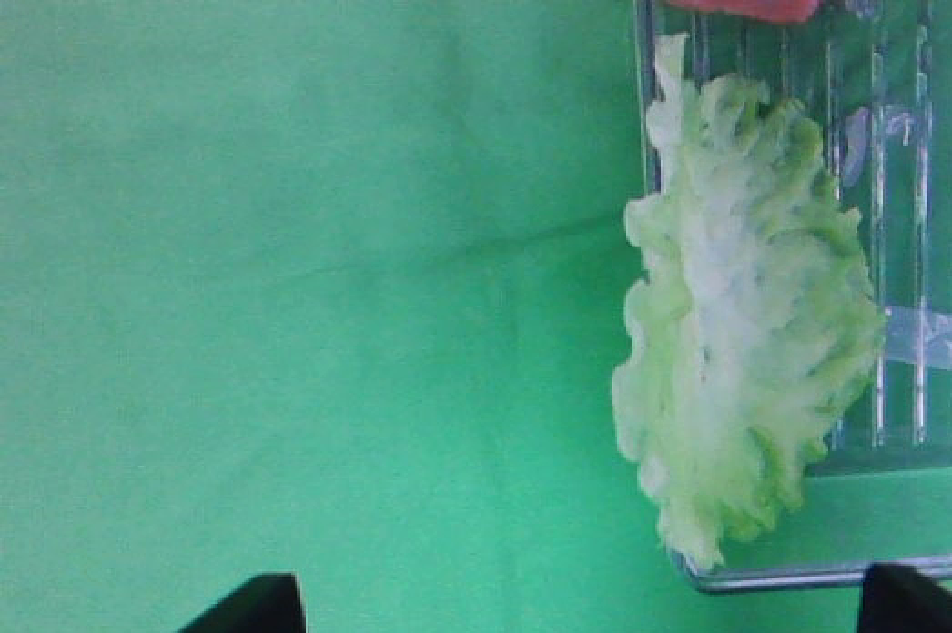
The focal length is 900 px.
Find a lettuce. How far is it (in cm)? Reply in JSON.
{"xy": [747, 348], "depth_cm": 22.7}
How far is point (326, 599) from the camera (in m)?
0.269
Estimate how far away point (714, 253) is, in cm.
22.3
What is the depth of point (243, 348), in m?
0.249
